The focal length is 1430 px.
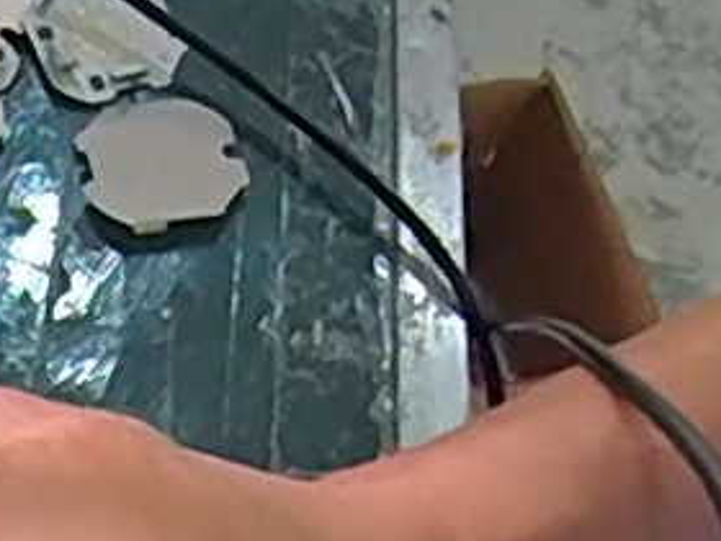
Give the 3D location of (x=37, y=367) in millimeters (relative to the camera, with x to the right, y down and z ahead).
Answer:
(-85, 26, 375)

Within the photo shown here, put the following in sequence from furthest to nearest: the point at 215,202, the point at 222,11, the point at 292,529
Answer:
the point at 222,11 → the point at 215,202 → the point at 292,529

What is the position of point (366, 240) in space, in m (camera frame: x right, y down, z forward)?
(0.002, -0.009, 0.425)

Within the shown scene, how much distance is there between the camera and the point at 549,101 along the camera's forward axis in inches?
39.86

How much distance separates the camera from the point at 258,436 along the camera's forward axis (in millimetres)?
386

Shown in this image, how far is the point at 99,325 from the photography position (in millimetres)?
384

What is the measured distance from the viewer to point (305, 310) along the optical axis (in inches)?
16.16

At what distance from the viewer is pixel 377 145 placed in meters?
0.445

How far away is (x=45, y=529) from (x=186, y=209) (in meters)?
0.241

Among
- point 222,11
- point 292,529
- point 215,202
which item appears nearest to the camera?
point 292,529

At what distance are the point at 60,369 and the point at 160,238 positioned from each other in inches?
2.00

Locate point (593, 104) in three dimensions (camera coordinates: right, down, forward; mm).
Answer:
(233, -168, 1480)

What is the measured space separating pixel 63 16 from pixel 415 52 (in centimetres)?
11.4

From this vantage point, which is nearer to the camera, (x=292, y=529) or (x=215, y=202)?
(x=292, y=529)

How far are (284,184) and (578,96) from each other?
1.099 meters

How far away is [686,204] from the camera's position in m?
1.444

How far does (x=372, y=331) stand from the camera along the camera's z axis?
410mm

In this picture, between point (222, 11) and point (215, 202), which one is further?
point (222, 11)

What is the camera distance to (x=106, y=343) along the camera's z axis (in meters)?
0.382

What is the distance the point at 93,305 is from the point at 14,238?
3.0 cm

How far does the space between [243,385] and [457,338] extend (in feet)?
0.208

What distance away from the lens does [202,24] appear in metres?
0.449
